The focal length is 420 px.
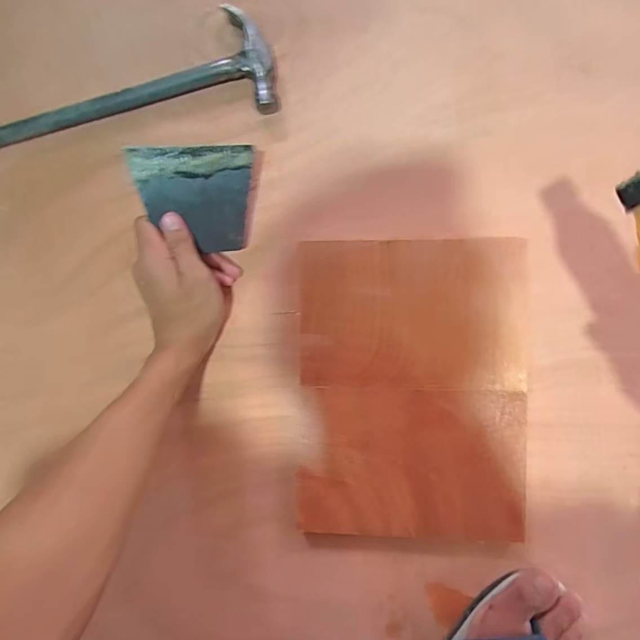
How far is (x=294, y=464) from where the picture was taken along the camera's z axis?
1.352 ft

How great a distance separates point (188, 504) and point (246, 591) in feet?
0.385

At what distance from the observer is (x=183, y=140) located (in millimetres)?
452

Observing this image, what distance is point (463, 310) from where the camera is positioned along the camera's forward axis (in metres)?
0.391

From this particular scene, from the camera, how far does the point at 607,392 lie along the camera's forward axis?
15.61 inches

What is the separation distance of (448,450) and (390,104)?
34.3 centimetres

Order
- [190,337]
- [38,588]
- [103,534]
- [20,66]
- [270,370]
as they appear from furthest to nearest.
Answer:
[20,66], [270,370], [190,337], [103,534], [38,588]

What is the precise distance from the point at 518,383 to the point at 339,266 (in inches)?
7.80

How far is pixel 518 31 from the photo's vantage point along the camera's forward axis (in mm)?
409

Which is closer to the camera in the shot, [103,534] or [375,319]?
[103,534]

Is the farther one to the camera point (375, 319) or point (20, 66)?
point (20, 66)

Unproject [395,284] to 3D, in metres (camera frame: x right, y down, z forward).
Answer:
(0.072, -0.034, 0.397)

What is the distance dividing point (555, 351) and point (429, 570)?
9.67 inches

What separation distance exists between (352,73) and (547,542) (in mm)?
495

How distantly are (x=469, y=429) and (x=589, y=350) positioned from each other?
13.6cm

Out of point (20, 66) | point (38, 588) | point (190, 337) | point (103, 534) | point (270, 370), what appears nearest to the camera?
point (38, 588)

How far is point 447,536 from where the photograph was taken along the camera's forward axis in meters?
0.398

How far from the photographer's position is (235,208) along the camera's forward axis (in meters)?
0.400

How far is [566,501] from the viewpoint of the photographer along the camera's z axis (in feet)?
1.305

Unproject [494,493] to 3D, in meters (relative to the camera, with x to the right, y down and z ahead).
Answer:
(0.161, 0.161, 0.389)

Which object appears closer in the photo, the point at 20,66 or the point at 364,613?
the point at 364,613

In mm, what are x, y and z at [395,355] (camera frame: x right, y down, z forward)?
(71, 34, 399)

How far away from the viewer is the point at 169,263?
1.232 ft
